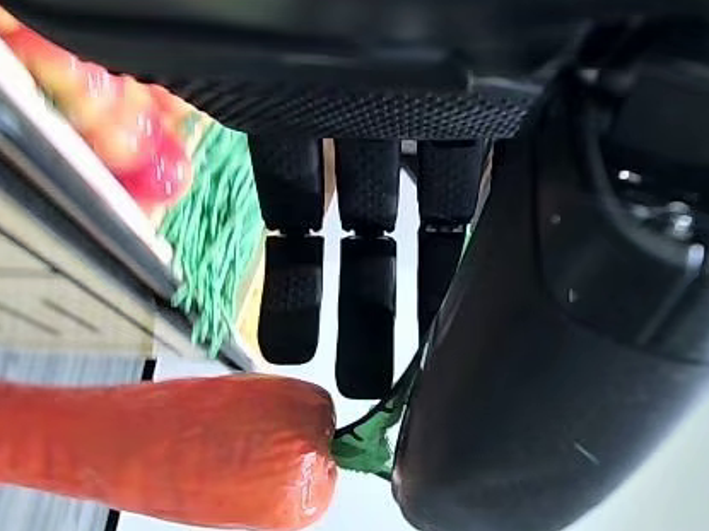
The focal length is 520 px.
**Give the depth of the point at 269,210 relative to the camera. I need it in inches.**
6in

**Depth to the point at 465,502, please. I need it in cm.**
8cm

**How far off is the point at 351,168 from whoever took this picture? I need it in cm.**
13cm

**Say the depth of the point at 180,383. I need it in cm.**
14cm

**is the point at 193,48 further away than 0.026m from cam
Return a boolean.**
True

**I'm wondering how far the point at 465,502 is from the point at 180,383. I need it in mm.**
82mm

